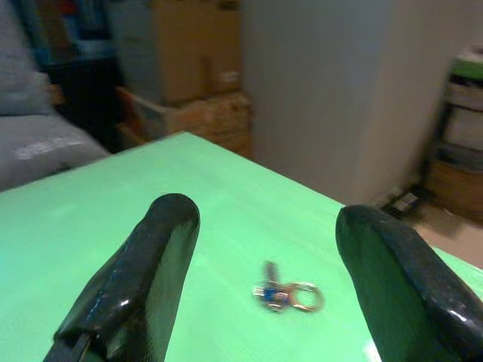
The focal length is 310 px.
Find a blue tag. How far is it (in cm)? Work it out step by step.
Location: (269, 294)
Edges: (263, 293), (287, 297)
Size in pixels = √((287 - 263)² + (297 - 293)²) = 24 px
Physical size ≈ 1.9 cm
Distance = focal length · physical size / size in pixels = 310 · 1.9 / 24 = 24.5 cm
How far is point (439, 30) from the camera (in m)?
0.85
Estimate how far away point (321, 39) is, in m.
0.83
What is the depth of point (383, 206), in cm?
107.5
